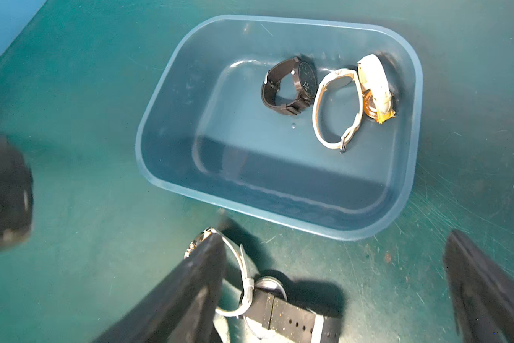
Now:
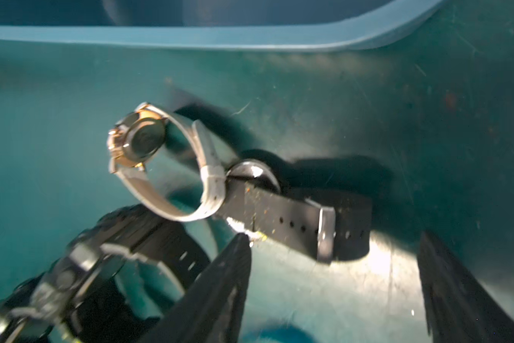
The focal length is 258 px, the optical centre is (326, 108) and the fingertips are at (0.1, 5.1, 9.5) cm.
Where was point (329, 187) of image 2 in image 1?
[317, 302]
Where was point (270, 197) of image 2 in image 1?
[285, 305]
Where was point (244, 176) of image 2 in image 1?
[265, 288]
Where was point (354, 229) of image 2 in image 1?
[332, 331]
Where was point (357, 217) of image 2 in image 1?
[334, 323]
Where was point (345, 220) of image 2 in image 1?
[328, 325]
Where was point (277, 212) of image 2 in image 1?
[288, 315]
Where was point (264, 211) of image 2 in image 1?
[279, 314]
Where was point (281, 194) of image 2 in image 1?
[289, 303]
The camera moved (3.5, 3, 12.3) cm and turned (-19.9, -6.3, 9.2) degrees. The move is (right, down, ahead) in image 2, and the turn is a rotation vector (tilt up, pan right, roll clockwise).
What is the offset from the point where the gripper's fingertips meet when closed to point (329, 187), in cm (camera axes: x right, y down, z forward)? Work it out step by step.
Same point in image 1: (317, 302)
Lens distortion: small
Corrected for the turn = (317, 302) rotated by (19.9, 6.3, -9.2) degrees = (364, 185)
Shift in x = 364 - 329 = 35 px
Pixels from centre = 364 - 326 = 38 px
Depth = (focal length * move right - pixels from centre * move ahead) / shift = (258 * 3.5 - 38 * 12.3) / 35 = (903 - 467.4) / 35 = 435.6 / 35 = 12.4 cm
Right of the camera ~ 0.1 cm
Down from the camera ~ 3.6 cm
From the fingertips = (right, down, depth) - fingertips = (0.1, 3.6, 12.4) - (0.1, 5.1, 9.5) = (0.0, -1.5, 2.9) cm
Is that point where the fingertips would close? no
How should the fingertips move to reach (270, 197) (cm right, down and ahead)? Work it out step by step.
Same point in image 1: (285, 305)
Lens distortion: small
Corrected for the turn = (285, 305) rotated by (19.9, 6.3, -9.2) degrees = (338, 190)
Shift in x = 338 - 270 = 68 px
Pixels from centre = 338 - 326 = 12 px
Depth = (focal length * move right - pixels from centre * move ahead) / shift = (258 * 3.5 - 12 * 12.3) / 68 = (903 - 147.6) / 68 = 755.4 / 68 = 11.1 cm
Right of the camera ~ -2.4 cm
Down from the camera ~ 3.6 cm
From the fingertips = (right, down, depth) - fingertips = (-2.4, 3.6, 11.1) - (0.1, 5.1, 9.5) = (-2.5, -1.5, 1.6) cm
Is that point where the fingertips would close? no
